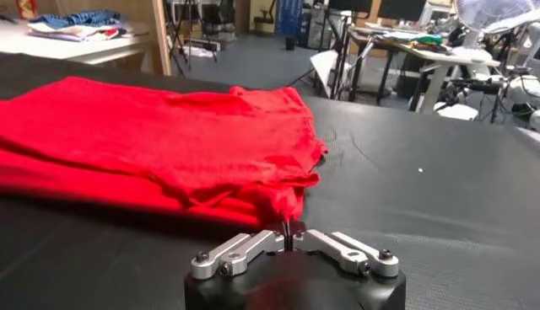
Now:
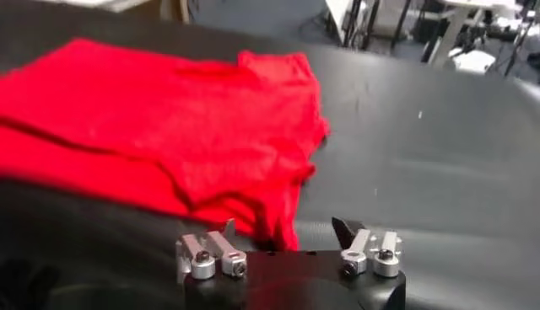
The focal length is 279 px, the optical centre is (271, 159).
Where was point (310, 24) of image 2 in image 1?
[297, 82]
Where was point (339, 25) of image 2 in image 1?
[325, 82]
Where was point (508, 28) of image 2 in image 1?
[490, 80]
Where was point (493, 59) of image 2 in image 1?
[476, 112]
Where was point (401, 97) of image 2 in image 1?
[394, 147]
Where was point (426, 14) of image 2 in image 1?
[407, 73]
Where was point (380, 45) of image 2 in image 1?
[365, 99]
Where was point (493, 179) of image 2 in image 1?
out of view
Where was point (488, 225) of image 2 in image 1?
out of view
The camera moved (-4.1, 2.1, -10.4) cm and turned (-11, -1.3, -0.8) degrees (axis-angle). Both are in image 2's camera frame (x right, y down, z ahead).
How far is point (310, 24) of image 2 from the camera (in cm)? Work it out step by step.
In image 1: (297, 82)
Lens distortion: small
Corrected for the turn = (297, 82) rotated by (11, 1.3, 0.8) degrees = (307, 21)
Shift in x = 307 - 310 = -3 px, too small to triangulate
Estimated depth ≈ 341.4 cm
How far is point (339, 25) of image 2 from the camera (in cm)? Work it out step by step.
In image 1: (325, 82)
Lens distortion: small
Corrected for the turn = (325, 82) rotated by (11, 1.3, 0.8) degrees = (338, 21)
Shift in y = 21 - 25 = -4 px, too small to triangulate
Estimated depth ≈ 292.3 cm
